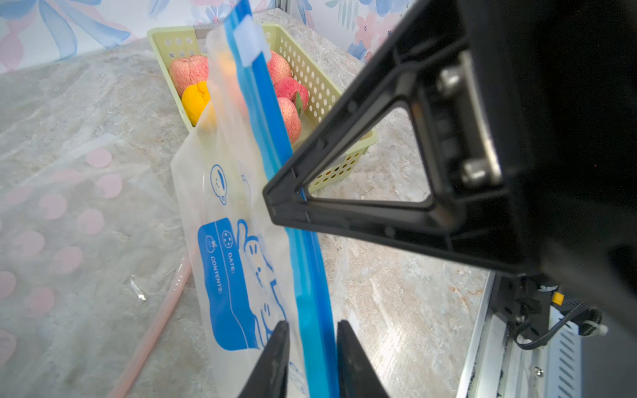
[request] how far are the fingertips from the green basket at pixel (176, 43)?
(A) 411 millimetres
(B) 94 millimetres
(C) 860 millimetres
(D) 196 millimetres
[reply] (A)
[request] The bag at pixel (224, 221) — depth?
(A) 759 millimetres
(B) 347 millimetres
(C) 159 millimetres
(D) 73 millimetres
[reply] (C)
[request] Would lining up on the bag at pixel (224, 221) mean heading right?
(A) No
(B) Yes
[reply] (A)
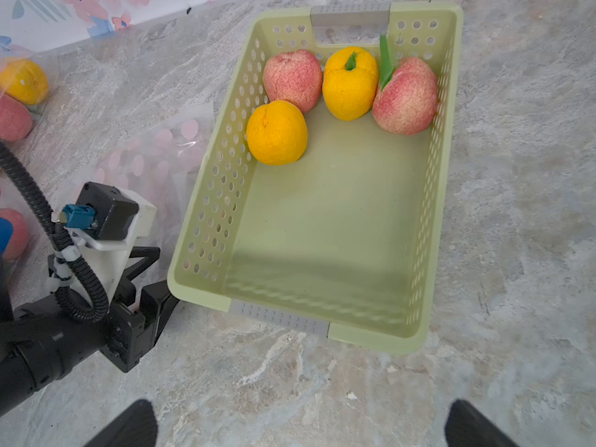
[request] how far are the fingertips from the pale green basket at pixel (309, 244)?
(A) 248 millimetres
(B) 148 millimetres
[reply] (A)
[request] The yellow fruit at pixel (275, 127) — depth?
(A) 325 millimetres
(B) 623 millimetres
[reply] (A)
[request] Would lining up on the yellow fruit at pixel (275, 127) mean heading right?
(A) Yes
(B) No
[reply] (B)
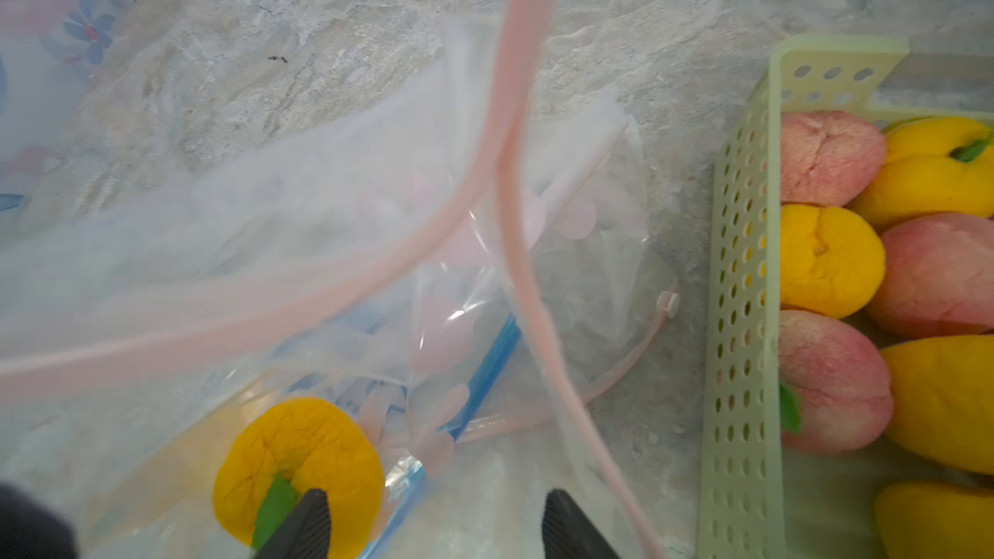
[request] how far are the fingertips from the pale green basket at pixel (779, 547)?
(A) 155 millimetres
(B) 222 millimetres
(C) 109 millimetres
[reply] (A)
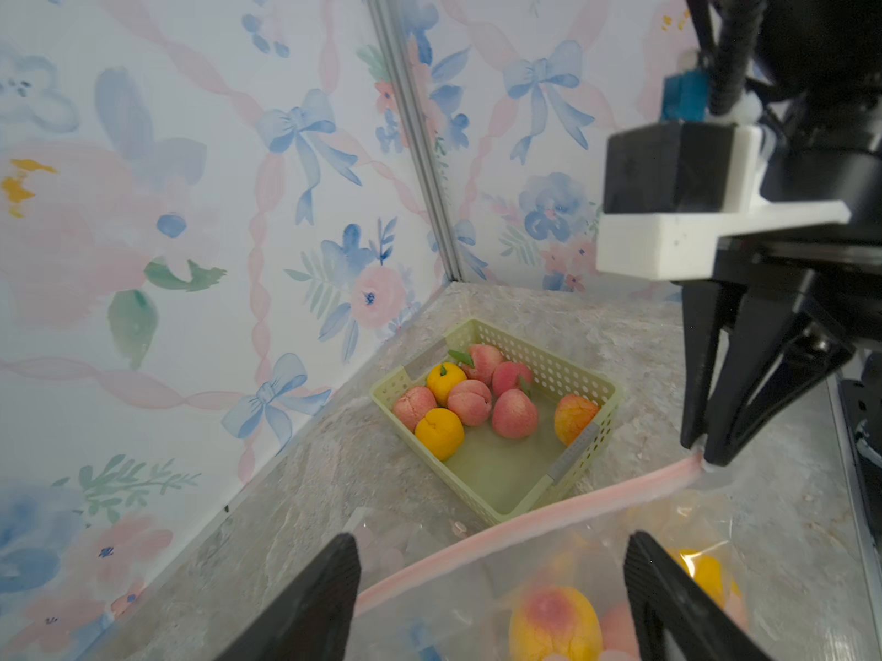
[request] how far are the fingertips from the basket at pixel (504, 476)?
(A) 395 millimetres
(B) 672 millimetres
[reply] (A)
